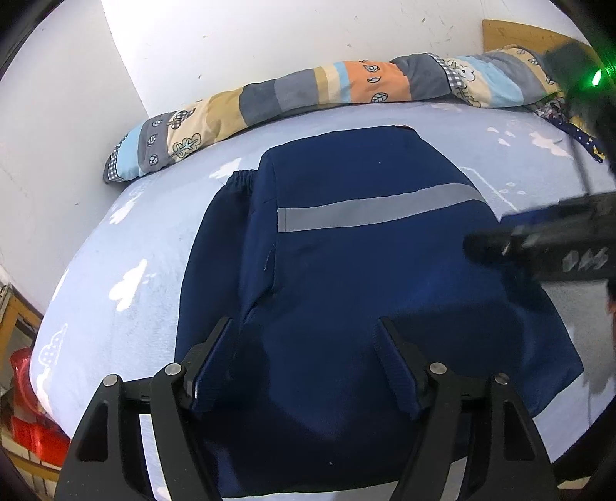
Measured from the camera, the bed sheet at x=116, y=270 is three hundred thirty-four millimetres away.
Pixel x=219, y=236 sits one hundred eighty-three millimetres from the camera.
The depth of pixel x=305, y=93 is five hundred forty-three millimetres.
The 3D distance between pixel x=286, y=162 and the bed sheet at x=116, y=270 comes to three hundred seventy-one millimetres.
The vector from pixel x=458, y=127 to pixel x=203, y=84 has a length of one thousand one hundred sixty-eight millimetres.
